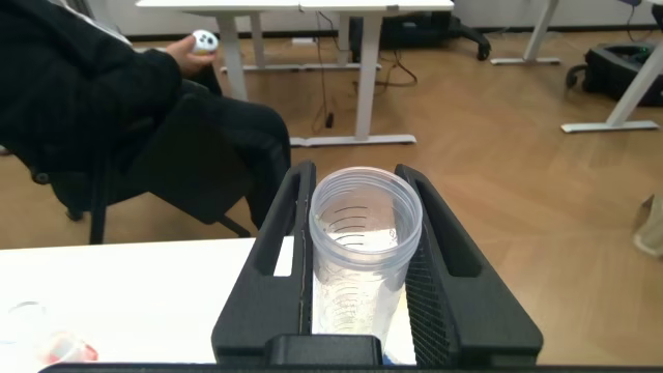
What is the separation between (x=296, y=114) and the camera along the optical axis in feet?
6.62

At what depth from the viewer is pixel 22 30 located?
24.19 inches

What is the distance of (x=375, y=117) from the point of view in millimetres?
1980

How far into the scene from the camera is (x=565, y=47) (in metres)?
2.80

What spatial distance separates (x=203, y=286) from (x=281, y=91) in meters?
1.99

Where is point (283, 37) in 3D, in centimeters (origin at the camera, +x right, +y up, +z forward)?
(-40.7, 135.9, 299.1)

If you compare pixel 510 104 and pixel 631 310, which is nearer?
pixel 631 310

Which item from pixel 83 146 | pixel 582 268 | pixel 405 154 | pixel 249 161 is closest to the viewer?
pixel 83 146

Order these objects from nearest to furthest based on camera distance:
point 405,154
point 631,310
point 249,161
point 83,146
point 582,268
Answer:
1. point 83,146
2. point 249,161
3. point 631,310
4. point 582,268
5. point 405,154

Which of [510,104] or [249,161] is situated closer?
[249,161]

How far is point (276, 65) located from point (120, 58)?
6.209ft

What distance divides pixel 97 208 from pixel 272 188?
1.517ft

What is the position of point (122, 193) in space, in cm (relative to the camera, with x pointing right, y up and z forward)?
(-53.9, -0.8, 87.3)

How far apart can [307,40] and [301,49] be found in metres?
0.20

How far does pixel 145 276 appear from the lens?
1.298 feet

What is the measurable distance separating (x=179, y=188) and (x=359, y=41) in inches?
79.29

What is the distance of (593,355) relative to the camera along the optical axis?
99.7 cm

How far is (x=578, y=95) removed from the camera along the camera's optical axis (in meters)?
2.19

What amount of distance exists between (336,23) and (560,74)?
6.017 feet

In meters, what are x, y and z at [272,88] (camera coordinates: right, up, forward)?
(-0.375, 0.680, 2.252)

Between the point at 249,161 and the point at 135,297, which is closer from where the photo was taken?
the point at 135,297

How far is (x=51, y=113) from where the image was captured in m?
0.64

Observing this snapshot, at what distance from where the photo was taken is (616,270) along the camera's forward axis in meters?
1.23
